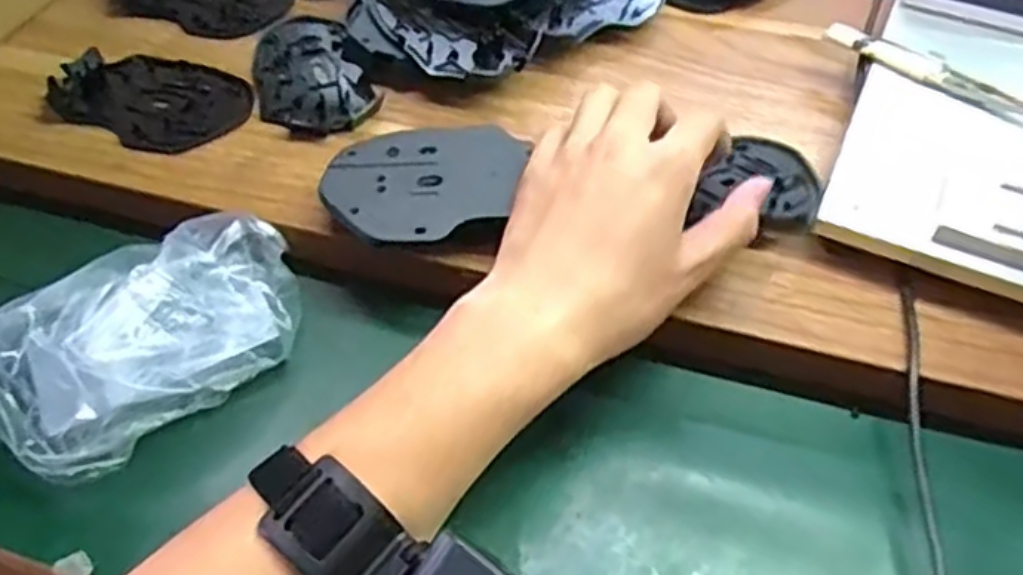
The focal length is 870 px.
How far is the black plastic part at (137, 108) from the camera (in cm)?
50.7
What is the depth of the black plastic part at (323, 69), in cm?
52.0
